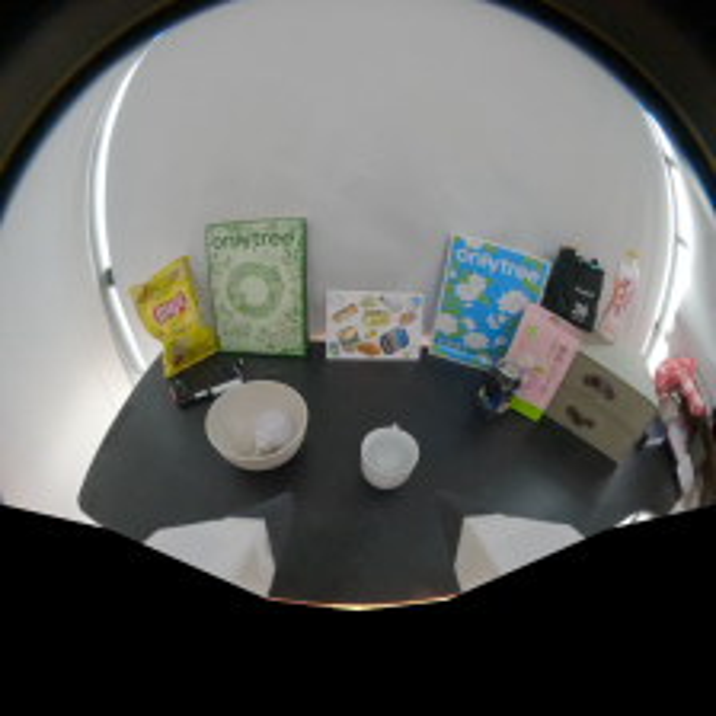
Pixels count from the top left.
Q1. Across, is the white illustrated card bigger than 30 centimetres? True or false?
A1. False

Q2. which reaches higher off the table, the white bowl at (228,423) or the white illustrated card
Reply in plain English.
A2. The one that's taller is the white illustrated card.

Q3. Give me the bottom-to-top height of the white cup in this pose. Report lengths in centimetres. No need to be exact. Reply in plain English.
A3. The white cup rises 7 centimetres from the table.

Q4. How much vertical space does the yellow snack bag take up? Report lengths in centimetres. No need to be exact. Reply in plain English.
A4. The yellow snack bag stands 20 centimetres high.

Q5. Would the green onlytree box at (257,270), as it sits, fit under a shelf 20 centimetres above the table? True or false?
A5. False

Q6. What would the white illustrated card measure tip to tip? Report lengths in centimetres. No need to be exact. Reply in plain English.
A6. Along its longest axis, the white illustrated card measures 20 centimetres.

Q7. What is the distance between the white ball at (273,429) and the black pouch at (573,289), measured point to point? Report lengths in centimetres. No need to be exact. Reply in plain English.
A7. Straight-line distance, the white ball at (273,429) to the black pouch at (573,289): 64 centimetres.

